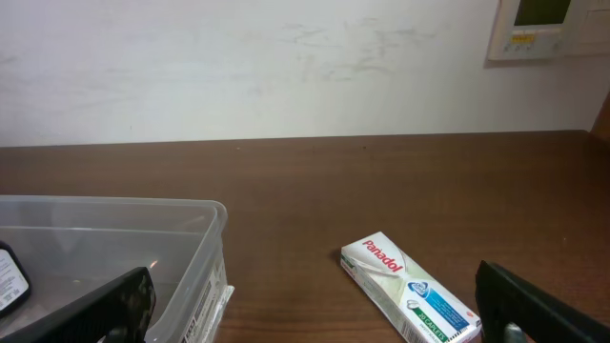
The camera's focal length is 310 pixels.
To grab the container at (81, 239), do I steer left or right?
Left
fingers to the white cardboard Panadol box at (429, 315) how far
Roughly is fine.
Around 0.19 m
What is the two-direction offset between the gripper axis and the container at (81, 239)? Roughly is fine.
0.21 m left, then 0.11 m down
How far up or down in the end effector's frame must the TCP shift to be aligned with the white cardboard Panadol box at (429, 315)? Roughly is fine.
0.13 m down
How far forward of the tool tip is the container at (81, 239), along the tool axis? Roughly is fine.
Around 0.16 m
